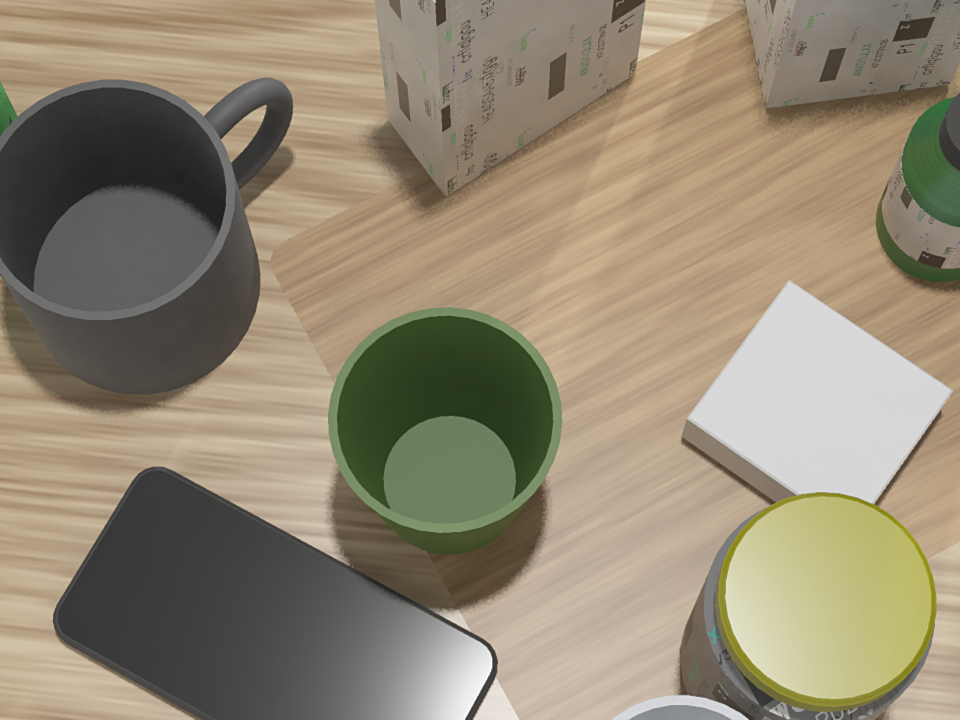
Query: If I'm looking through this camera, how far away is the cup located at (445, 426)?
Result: 82.8 cm
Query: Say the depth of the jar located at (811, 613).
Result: 69.0 cm
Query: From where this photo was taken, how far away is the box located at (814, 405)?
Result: 80.8 cm
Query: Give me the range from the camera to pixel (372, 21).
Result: 88.2 cm
